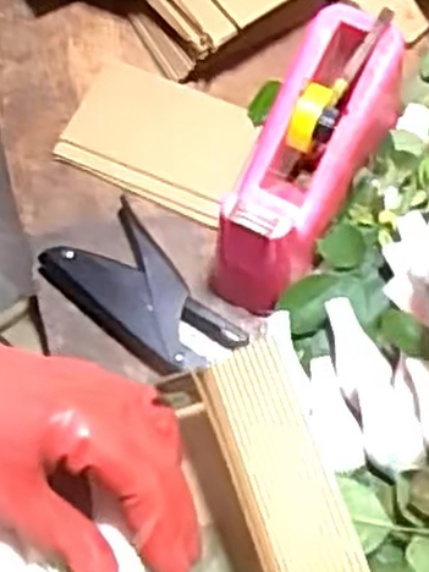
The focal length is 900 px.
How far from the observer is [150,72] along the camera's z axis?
0.72 m

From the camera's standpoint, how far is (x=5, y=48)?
0.74 meters

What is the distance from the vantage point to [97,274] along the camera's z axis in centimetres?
65.2

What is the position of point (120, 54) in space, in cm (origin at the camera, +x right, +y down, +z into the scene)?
(-7.8, -18.9, 73.0)

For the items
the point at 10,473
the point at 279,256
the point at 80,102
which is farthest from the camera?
the point at 80,102

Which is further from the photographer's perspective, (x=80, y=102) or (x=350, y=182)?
(x=80, y=102)

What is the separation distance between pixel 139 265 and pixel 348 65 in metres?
0.20

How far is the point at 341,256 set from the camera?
636 mm

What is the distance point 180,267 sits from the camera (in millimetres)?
664

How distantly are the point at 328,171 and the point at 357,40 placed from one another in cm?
9.7

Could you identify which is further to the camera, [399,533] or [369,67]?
[369,67]

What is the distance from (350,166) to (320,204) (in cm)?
3.6

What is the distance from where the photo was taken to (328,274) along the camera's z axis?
24.97 inches

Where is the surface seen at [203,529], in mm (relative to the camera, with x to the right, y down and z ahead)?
(-4, 121, 480)

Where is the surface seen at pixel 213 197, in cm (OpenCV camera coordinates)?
(-0.1, -6.7, 67.8)

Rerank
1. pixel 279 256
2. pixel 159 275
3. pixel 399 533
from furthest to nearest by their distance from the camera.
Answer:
1. pixel 159 275
2. pixel 279 256
3. pixel 399 533

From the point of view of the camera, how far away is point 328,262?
635 mm

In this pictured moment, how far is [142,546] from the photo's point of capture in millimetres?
445

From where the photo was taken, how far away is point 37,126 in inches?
28.13

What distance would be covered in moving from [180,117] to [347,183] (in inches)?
5.93

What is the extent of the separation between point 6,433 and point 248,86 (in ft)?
1.23

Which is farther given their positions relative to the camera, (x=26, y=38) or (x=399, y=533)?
(x=26, y=38)

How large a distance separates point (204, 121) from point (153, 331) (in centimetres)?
17.2
